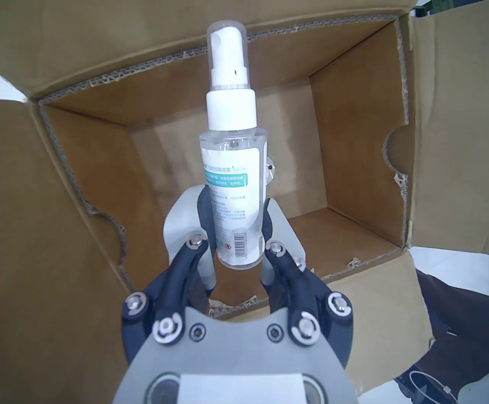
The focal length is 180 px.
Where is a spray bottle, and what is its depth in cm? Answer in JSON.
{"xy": [233, 147], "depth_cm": 9.5}
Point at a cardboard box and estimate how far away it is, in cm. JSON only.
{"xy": [372, 101], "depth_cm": 19.9}
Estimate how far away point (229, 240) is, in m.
0.124
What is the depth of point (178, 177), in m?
0.293
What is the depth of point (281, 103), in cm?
28.6
